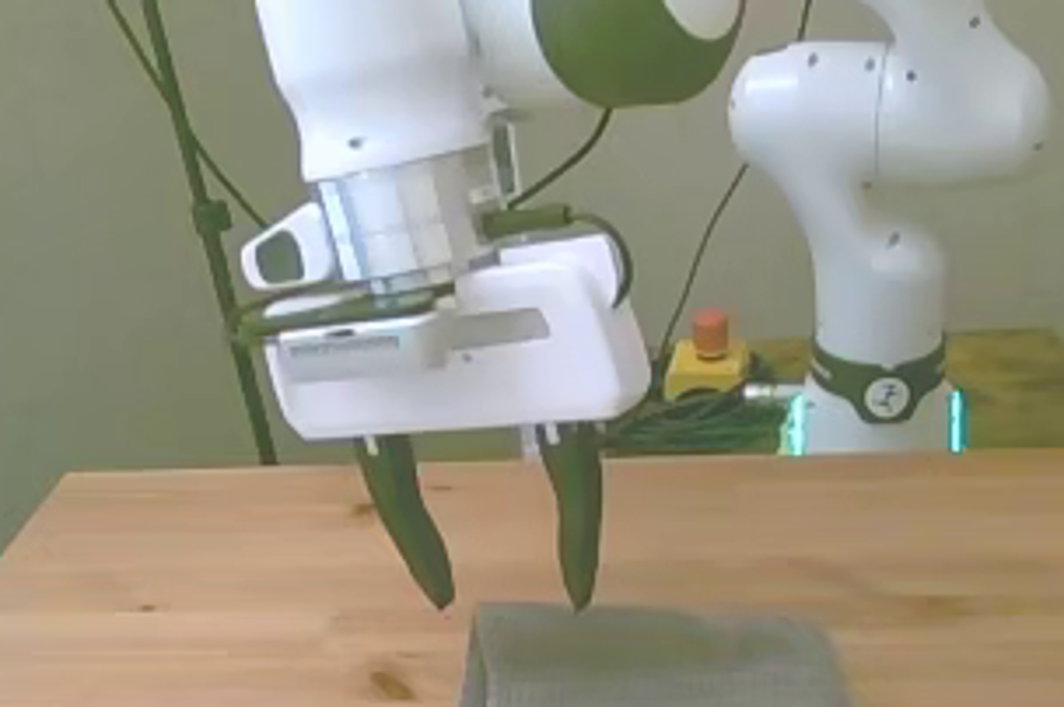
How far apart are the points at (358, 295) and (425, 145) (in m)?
0.088
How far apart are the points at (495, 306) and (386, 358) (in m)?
0.070
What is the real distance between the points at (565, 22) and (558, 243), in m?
0.091
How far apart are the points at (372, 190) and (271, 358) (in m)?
0.129
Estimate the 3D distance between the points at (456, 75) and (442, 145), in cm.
3.5
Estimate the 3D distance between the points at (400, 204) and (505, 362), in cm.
8.3
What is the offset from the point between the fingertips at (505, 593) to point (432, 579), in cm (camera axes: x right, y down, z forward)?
-4.0, -0.7, 0.9
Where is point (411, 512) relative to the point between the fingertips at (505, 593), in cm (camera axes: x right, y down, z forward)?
-4.8, -4.1, -0.6
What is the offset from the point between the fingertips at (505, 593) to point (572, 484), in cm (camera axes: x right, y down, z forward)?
3.8, -5.3, -5.2
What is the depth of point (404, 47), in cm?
58.4
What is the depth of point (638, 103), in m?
0.607
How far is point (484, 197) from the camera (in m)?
0.624
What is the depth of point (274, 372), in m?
0.693
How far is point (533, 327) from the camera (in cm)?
62.4
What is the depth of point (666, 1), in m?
0.575
